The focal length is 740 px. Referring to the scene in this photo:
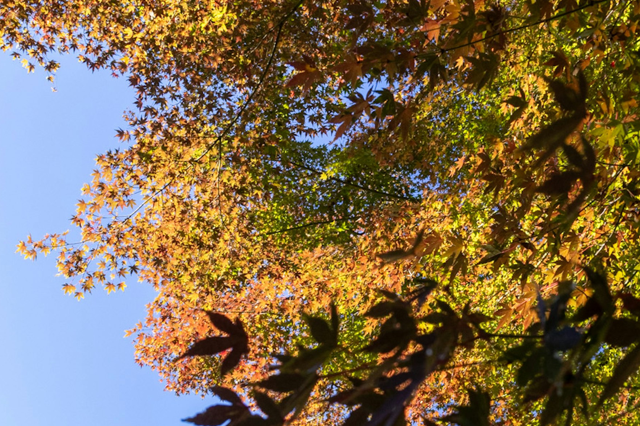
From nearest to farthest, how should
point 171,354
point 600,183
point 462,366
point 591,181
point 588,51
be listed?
point 591,181, point 600,183, point 588,51, point 462,366, point 171,354

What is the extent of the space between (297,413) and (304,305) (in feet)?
25.6

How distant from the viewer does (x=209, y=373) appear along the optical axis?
12363 mm

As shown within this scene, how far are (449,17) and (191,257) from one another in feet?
25.5

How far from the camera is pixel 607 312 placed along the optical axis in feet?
4.04

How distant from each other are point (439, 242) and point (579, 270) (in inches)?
24.4

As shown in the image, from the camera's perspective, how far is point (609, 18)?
138 inches

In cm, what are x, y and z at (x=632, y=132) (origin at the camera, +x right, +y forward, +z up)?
(161, 375, 41)

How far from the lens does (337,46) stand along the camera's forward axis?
299cm

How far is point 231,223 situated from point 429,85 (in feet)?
24.4

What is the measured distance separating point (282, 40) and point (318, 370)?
693 cm

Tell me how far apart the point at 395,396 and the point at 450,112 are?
10.9m

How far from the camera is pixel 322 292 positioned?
30.1 ft

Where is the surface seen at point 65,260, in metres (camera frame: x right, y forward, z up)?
(-2.77, 8.41, -0.55)

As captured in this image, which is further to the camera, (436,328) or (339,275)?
(339,275)

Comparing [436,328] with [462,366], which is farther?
[462,366]

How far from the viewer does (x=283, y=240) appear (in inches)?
547

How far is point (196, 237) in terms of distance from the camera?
9.72m

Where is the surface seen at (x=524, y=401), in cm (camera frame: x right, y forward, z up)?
(36, 123, -33)

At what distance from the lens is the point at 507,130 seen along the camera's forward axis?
8355 mm

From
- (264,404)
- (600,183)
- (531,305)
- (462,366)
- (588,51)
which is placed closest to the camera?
(264,404)

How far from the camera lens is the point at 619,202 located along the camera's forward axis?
367 cm

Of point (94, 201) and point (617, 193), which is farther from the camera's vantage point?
point (94, 201)
